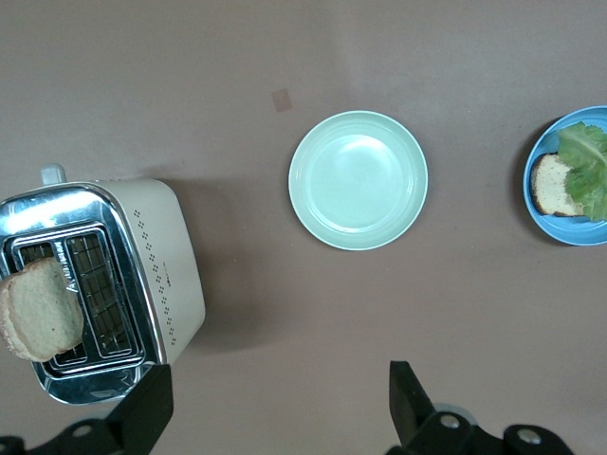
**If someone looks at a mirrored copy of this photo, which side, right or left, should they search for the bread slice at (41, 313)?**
right

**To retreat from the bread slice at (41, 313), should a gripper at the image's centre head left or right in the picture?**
right

